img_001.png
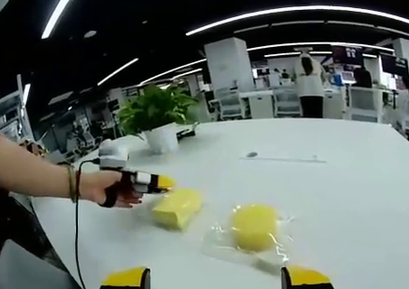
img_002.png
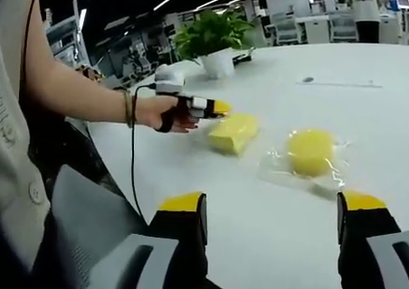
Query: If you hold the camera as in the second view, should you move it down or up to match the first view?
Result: up
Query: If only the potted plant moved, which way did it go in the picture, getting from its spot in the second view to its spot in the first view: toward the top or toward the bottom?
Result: toward the bottom
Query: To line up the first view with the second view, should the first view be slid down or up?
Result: up
